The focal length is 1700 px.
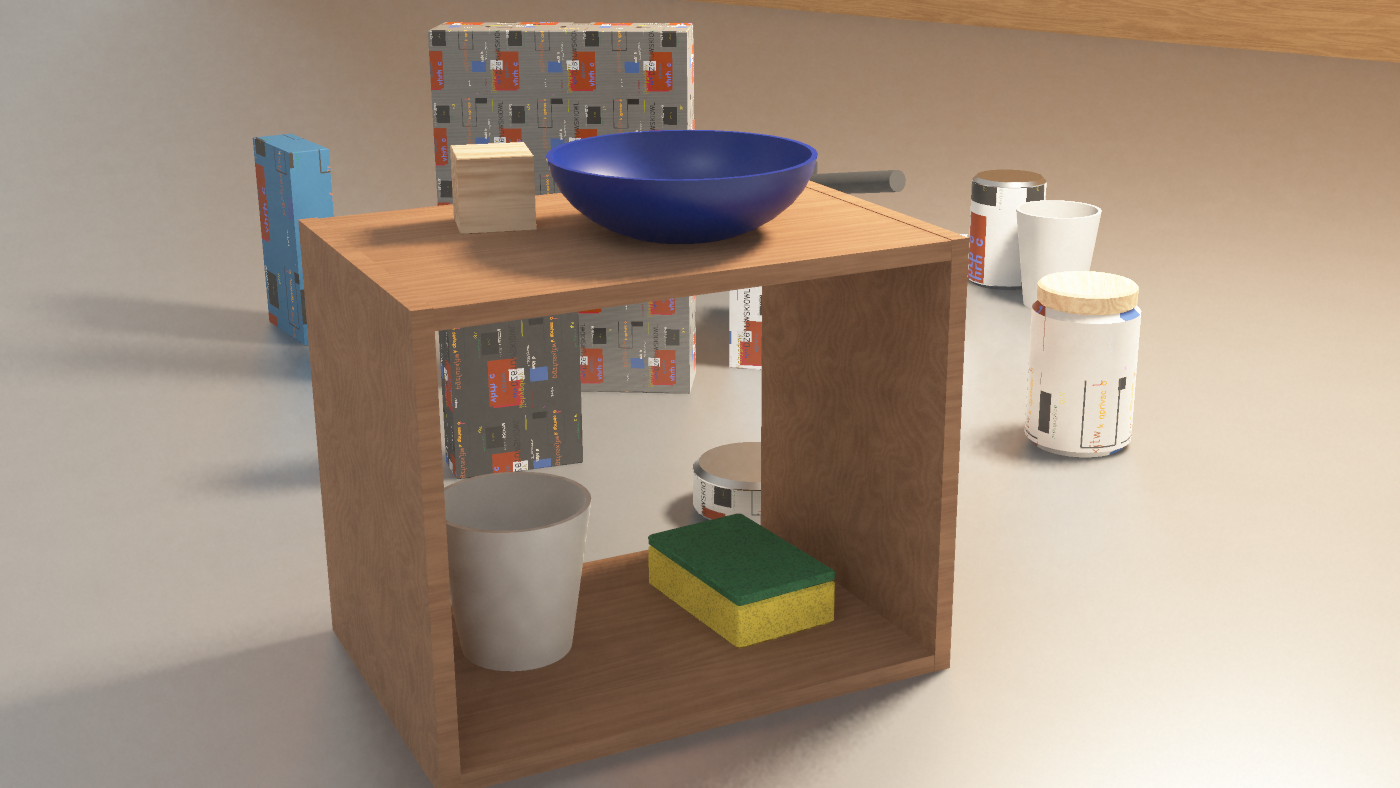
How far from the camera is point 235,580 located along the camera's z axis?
107.1 cm

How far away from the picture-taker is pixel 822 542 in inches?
41.22

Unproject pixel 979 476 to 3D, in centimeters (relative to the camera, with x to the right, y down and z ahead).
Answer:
(20.3, 6.0, 123.2)

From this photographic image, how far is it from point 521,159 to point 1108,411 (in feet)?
1.817

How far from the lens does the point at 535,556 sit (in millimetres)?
902

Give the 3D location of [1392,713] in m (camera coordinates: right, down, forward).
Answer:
(0.368, 0.170, 0.903)

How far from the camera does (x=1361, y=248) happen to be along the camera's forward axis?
1871 millimetres

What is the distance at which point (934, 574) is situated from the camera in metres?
0.935

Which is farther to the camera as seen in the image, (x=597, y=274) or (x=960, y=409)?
(x=960, y=409)

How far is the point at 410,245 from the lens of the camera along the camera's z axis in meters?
0.869

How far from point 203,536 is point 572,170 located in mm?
449

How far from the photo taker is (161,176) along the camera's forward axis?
2.294 m

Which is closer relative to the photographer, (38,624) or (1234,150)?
(38,624)

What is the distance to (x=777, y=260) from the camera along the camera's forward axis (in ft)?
2.739

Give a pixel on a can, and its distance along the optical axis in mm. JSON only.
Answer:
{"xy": [999, 225], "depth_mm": 1693}

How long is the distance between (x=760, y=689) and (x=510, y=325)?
0.401 metres

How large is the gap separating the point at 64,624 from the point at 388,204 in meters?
1.166

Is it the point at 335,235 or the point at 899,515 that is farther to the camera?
the point at 899,515
